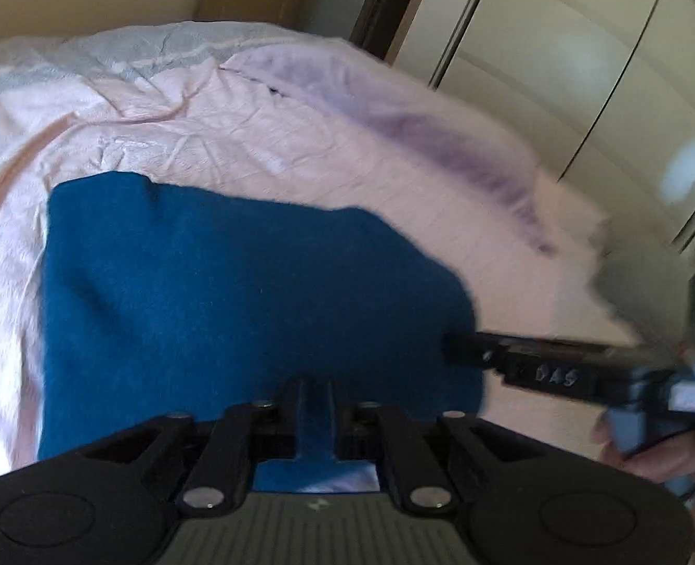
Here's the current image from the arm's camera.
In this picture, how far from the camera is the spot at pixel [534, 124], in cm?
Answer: Maybe 180.1 centimetres.
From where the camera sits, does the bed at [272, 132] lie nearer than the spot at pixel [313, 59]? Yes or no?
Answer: Yes
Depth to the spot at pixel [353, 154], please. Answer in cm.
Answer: Somewhere near 57.9 centimetres.
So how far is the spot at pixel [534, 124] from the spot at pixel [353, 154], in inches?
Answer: Close to 67.7 inches.
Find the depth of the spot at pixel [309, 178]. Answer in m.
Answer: Roughly 0.476 metres from the viewpoint.
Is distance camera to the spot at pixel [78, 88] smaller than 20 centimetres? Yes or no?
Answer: No
